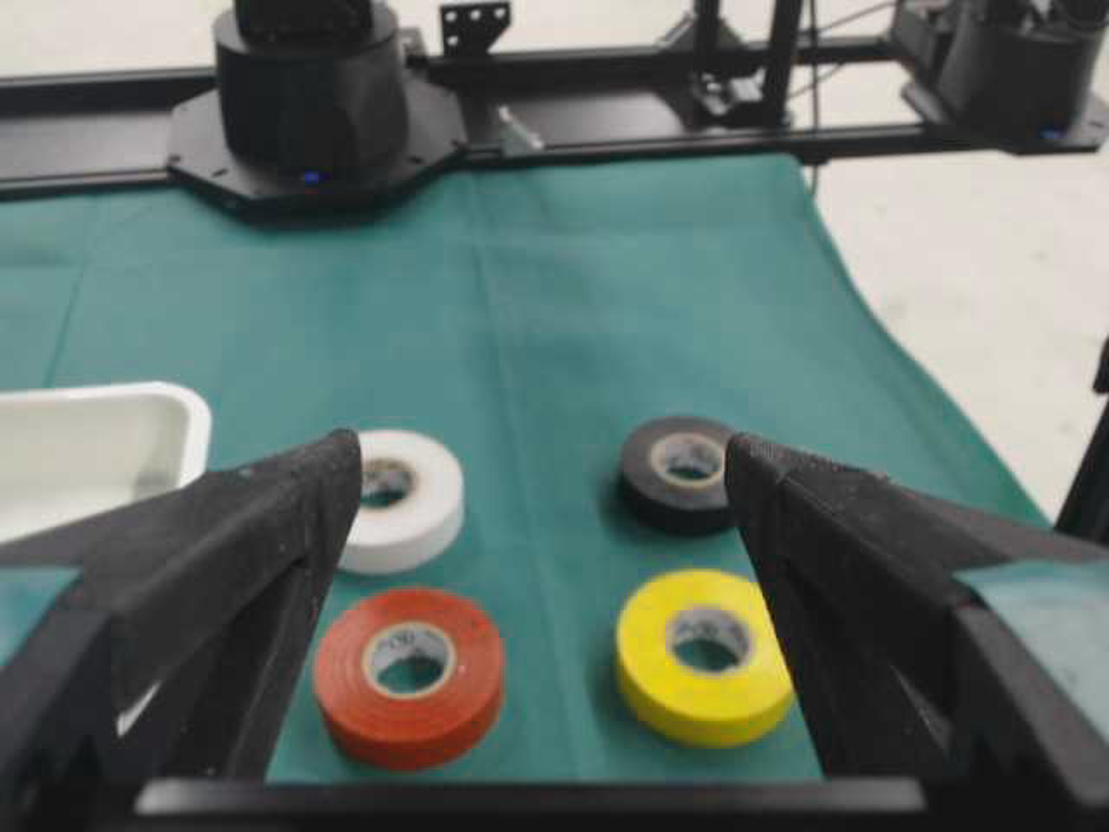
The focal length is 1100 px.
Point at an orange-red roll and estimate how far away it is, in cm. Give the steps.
Pixel: (402, 732)
Edge pixels: (314, 679), (503, 679)
Apparent size = 503 - 314 = 189 px
Actual size ≈ 7.2 cm
Depth = focal length · actual size / apparent size = 1100 · 7.2 / 189 = 41.9 cm
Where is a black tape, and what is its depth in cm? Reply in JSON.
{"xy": [671, 460], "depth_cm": 53.9}
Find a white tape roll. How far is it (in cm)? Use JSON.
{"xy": [409, 515], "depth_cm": 48.8}
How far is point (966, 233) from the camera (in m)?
2.35
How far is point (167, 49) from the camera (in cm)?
262.9
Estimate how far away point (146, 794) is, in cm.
9.1
